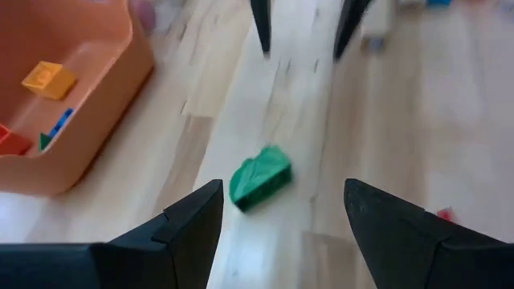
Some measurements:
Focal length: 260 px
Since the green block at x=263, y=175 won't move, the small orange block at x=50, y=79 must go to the right in the image to meet it.
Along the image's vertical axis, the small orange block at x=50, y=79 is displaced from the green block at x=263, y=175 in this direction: up.
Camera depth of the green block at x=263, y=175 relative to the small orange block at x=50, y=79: closer.
